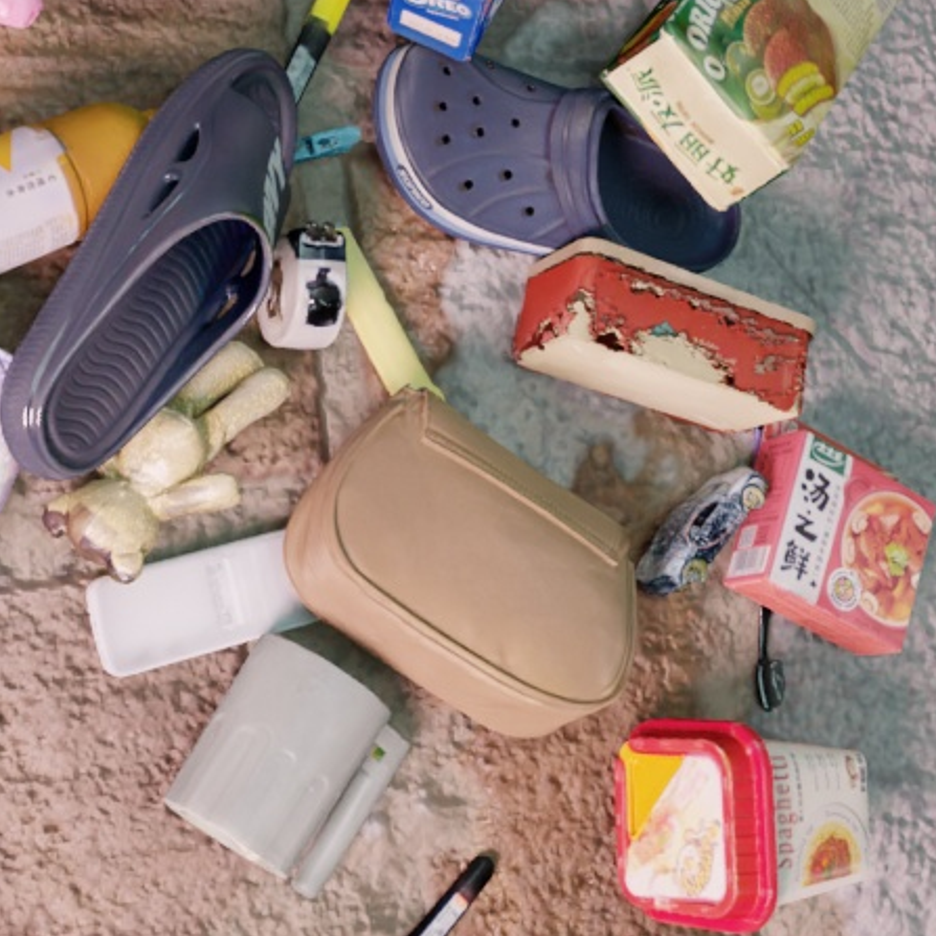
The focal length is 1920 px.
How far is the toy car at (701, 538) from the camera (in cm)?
116.9
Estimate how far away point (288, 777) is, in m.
1.00
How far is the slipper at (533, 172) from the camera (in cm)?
114.8
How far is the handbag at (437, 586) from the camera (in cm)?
107.9
